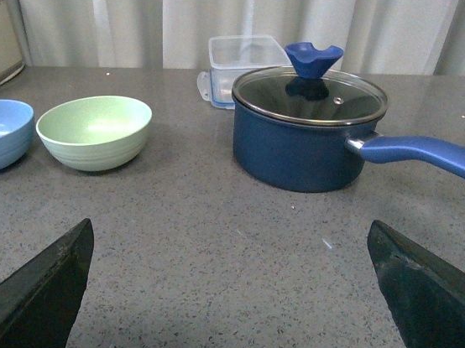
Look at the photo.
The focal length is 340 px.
To put the lid at column 357, row 96 dead centre, is aiming the camera a bit more to the right the correct fix?
Answer: Yes
Compared with panning left, does panning the camera right carry less or more chance of the green bowl at column 96, row 132 blocking the middle of the view?
Answer: Less
